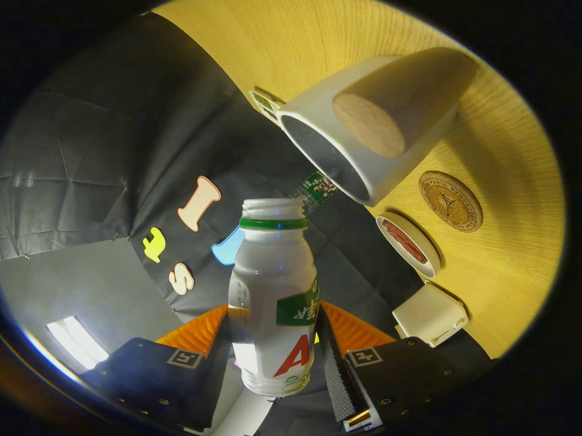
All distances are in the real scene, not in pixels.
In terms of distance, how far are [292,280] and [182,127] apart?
37.49 inches

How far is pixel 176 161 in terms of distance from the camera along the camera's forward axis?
2.753 ft

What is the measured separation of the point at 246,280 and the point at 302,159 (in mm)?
756

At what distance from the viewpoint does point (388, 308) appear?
674mm

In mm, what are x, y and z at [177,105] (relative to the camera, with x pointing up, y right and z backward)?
(563, -470, -617)

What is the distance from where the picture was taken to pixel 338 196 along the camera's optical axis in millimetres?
744

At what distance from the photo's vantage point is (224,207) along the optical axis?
2.841 feet

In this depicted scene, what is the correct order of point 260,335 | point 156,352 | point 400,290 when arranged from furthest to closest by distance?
point 400,290 > point 260,335 > point 156,352

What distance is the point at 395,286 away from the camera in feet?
2.21

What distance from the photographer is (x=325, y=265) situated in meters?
0.75

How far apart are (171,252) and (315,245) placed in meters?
0.78

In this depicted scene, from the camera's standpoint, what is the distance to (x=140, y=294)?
988 mm

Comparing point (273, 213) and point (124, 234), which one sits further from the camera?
point (124, 234)

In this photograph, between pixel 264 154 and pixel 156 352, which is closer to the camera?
pixel 156 352

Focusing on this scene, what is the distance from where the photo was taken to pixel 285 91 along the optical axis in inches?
12.34

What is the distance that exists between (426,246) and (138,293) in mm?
1569

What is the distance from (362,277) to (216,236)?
671 mm

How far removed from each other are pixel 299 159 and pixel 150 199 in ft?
2.73

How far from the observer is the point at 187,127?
2.433 feet

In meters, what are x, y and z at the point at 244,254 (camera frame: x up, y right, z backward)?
(-0.022, -0.024, -0.100)

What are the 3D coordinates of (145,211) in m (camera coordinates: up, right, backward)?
(0.056, -0.832, -0.926)

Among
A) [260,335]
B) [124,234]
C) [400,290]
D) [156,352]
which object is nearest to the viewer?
[156,352]

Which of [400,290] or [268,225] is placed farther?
[400,290]
